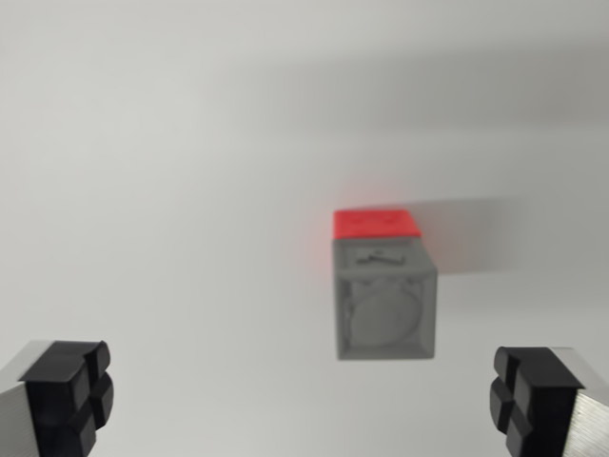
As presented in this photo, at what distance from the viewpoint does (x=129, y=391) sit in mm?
401

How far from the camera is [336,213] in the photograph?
0.347 metres

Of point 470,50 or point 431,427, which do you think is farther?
point 431,427

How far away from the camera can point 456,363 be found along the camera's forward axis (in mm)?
386

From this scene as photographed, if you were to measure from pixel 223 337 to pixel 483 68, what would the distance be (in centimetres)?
27.3

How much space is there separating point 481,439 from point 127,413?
0.980ft

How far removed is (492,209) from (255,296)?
0.614ft

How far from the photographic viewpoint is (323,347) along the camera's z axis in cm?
38.5

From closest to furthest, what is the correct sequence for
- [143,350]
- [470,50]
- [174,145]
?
[470,50] → [174,145] → [143,350]

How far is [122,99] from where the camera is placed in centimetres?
32.9

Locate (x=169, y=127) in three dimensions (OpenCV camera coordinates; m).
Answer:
(-0.098, -0.071, 0.334)

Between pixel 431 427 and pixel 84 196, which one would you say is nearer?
pixel 84 196

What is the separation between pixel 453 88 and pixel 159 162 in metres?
0.208

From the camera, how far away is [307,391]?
39.8 cm

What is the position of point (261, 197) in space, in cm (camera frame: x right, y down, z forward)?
(-3.7, -2.3, 34.8)

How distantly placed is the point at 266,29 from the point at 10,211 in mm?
227

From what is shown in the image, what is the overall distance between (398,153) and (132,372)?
27.3 centimetres

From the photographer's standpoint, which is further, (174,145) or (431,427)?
(431,427)

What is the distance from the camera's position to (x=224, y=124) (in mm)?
332

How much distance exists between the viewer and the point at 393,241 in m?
0.297

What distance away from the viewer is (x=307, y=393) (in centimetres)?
39.8

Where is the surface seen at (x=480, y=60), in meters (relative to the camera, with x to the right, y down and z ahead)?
(0.110, -0.111, 0.317)

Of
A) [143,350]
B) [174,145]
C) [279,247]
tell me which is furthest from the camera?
[143,350]
